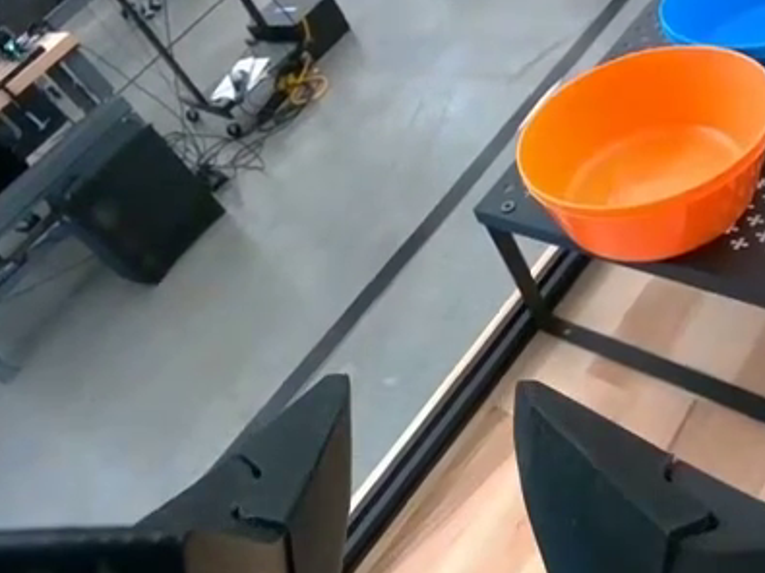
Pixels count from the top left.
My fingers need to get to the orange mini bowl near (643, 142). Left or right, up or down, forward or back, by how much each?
Right 0.136 metres, up 0.017 metres and forward 0.263 metres

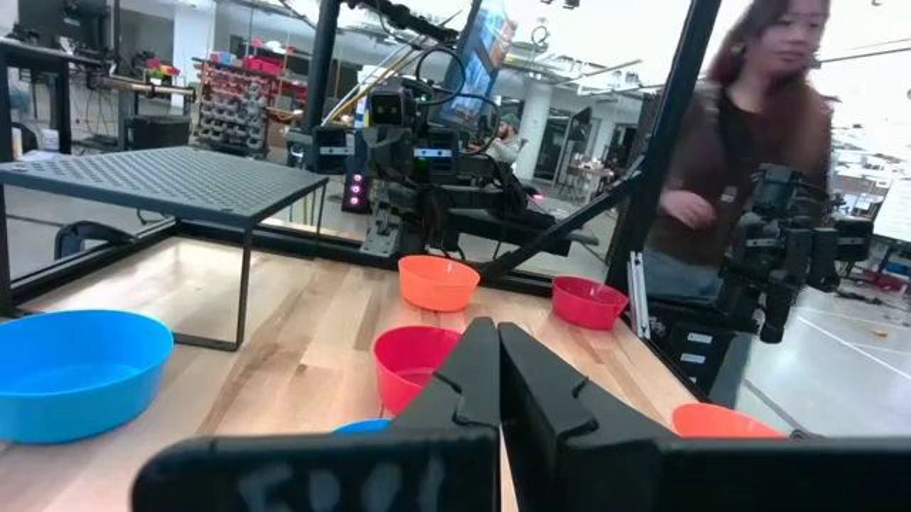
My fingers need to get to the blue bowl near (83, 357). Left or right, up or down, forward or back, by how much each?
Left 0.302 metres, down 0.136 metres and forward 0.208 metres

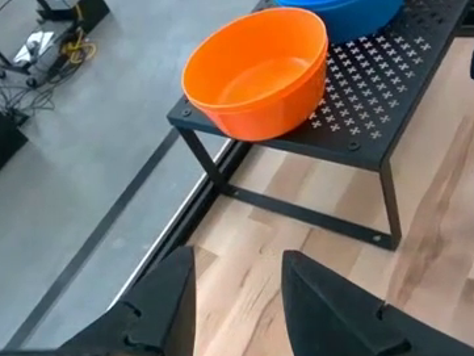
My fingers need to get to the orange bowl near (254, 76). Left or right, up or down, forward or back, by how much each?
Right 0.035 metres, up 0.023 metres and forward 0.304 metres

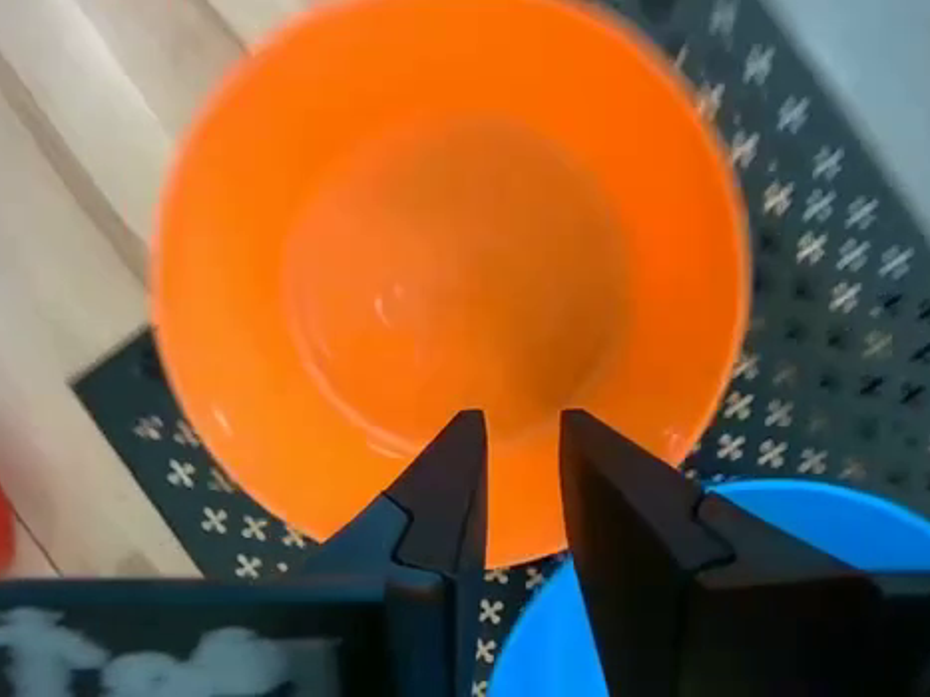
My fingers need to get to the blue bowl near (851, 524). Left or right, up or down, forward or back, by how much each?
Right 0.064 metres, down 0.023 metres and forward 0.010 metres

